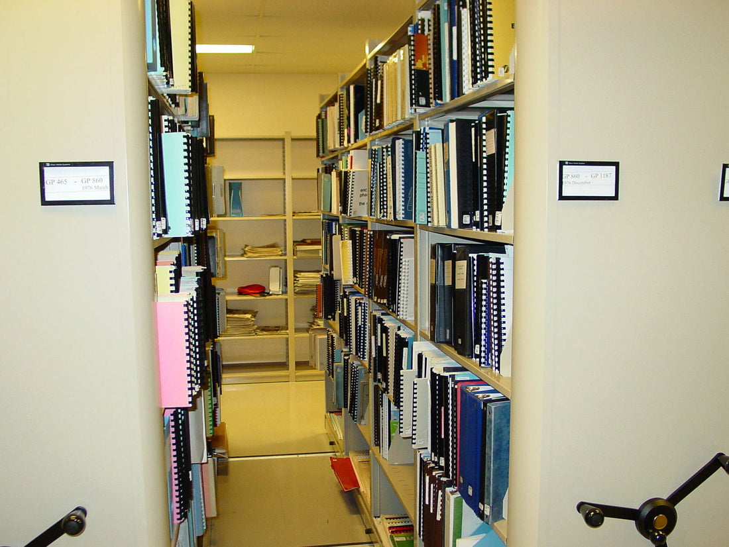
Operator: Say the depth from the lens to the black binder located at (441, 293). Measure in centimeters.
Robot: 255.5 centimeters
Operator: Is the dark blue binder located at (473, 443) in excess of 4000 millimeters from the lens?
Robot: no
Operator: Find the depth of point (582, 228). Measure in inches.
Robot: 86.5 inches
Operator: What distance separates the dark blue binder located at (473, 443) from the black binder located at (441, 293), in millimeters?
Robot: 423 millimeters
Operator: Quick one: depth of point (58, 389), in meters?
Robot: 2.199 meters
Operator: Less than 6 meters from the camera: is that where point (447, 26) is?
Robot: yes
